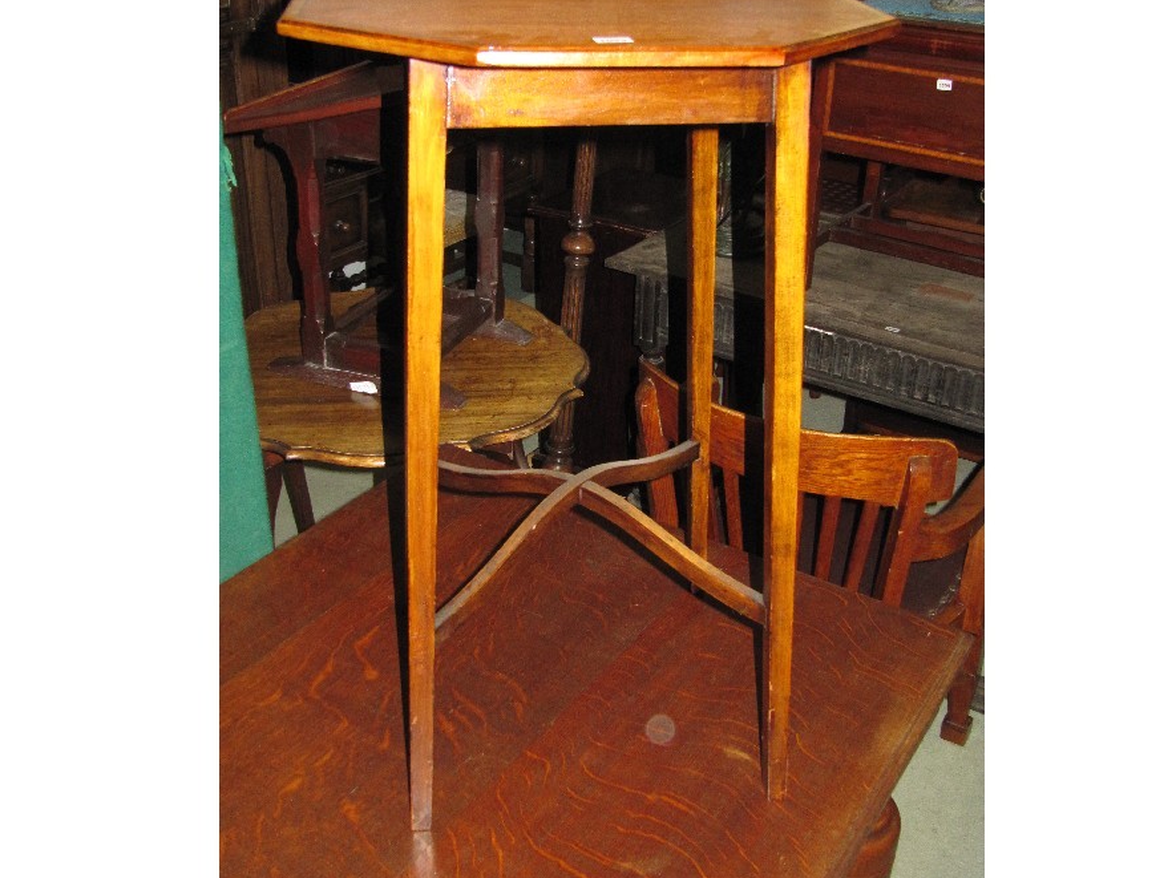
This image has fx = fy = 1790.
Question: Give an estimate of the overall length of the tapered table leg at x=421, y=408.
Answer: 0.70 m

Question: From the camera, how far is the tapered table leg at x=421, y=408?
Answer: 1.65 m

